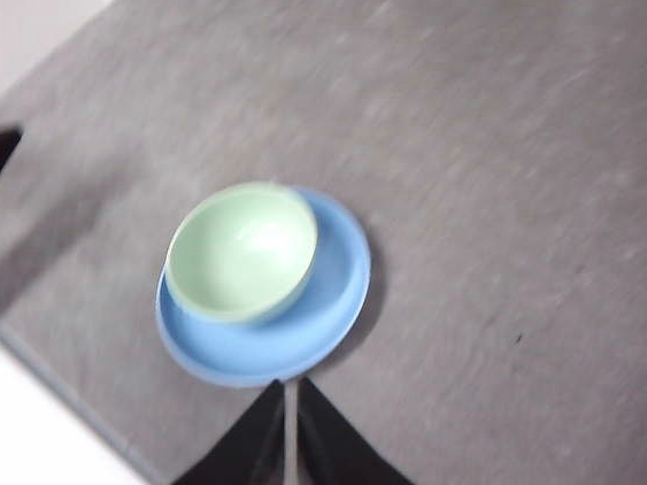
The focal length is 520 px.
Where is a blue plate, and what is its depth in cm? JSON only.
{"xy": [229, 354], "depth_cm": 45.2}
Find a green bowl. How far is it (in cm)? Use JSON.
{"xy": [241, 251], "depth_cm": 49.9}
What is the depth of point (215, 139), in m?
0.614
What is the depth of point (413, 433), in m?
0.392
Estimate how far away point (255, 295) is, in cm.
47.2
